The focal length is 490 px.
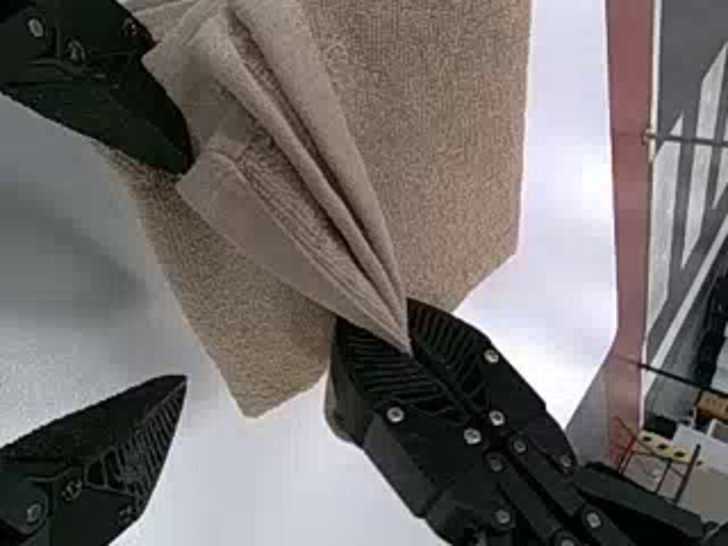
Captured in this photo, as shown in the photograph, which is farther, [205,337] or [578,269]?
[578,269]

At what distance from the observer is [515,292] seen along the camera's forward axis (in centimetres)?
45.3

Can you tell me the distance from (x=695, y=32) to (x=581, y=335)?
11.988ft

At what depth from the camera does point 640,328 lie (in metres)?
4.581

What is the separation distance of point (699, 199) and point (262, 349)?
18.872 feet

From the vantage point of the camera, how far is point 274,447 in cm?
29.6

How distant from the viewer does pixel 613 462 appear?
17.231 ft

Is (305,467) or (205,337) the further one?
(305,467)

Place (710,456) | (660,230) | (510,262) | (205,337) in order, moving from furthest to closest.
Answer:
(710,456), (660,230), (510,262), (205,337)

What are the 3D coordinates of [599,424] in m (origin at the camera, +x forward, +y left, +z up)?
(4.525, -2.194, -1.409)

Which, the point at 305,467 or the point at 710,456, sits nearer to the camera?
the point at 305,467

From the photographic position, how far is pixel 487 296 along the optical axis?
16.56 inches

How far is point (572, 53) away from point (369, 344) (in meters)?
0.330

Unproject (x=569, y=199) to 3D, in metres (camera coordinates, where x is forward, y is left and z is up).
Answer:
(0.474, -0.201, 0.072)

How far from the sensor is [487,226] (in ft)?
0.904

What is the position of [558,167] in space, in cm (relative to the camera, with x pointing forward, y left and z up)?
(43.8, -17.5, 9.5)

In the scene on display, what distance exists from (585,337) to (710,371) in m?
8.968

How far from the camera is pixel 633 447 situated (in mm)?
5308

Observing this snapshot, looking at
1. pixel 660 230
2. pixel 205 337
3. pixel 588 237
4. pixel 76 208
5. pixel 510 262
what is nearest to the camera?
pixel 76 208

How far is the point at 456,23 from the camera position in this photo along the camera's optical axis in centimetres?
21.3

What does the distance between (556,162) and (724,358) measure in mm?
9054

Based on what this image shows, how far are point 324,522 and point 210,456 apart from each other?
0.136 m

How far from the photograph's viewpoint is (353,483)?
0.367 meters
